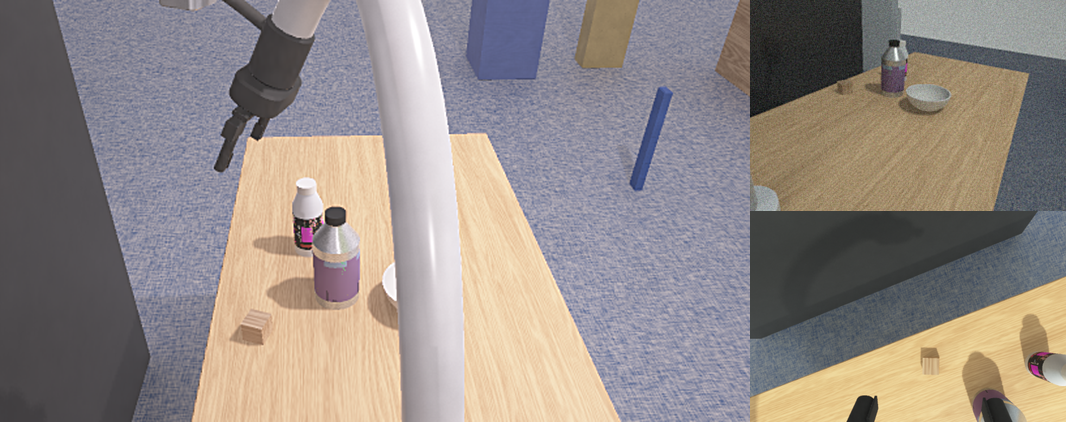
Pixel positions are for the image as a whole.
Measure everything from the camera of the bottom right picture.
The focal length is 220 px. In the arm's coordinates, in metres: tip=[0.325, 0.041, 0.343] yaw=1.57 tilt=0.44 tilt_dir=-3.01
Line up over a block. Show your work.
Block: at (931, 365)
Spot straight below the gripper: (938, 364)
Error right in the image ≈ -0.014 m
Error up in the image ≈ -0.002 m
Image right, in the arm's axes = (cos(yaw), sin(yaw)) = (cos(1.57), sin(1.57)) = (0.001, 1.000)
Image up, in the arm's axes = (-sin(yaw), cos(yaw)) = (-1.000, 0.001)
Move = error right × image right + error up × image up = -0.014 × (0.001, 1.000) + (-0.002) × (-1.000, 0.001) = (0.002, -0.014) m
Target = tip + move = (0.325, 0.041) + (0.002, -0.014) = (0.327, 0.027) m
Length of the move = √(0.002² + (-0.014)²) = 0.014 m
Already lined up (within 0.02 m)? 0.014 < 0.02, so yes
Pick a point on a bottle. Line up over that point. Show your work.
Bottle: at (1011, 408)
Spot straight below the gripper: (938, 364)
Error right in the image ≈ 0.106 m
Error up in the image ≈ -0.052 m
Image right, in the arm's axes = (cos(yaw), sin(yaw)) = (cos(1.57), sin(1.57)) = (0.001, 1.000)
Image up, in the arm's axes = (-sin(yaw), cos(yaw)) = (-1.000, 0.001)
Move = error right × image right + error up × image up = 0.106 × (0.001, 1.000) + (-0.052) × (-1.000, 0.001) = (0.052, 0.106) m
Target = tip + move = (0.325, 0.041) + (0.052, 0.106) = (0.377, 0.147) m
Length of the move = √(0.052² + 0.106²) = 0.118 m
Already lined up (within 0.02 m)? 0.118 ≥ 0.02, so no
